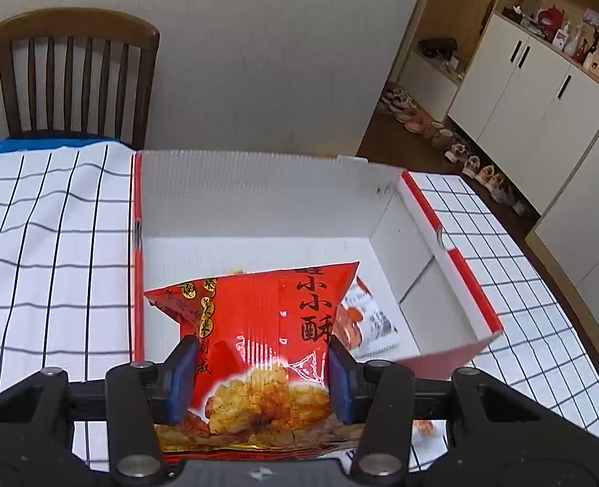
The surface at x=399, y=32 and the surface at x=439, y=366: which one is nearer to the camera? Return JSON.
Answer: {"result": "surface at x=439, y=366"}
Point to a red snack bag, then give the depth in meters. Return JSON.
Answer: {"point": [264, 347], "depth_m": 0.13}
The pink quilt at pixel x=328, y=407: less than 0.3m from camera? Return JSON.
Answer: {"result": null}
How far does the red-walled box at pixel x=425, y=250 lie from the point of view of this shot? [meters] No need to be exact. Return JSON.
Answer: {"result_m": 0.39}
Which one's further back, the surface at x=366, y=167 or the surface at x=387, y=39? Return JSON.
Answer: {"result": "surface at x=387, y=39"}
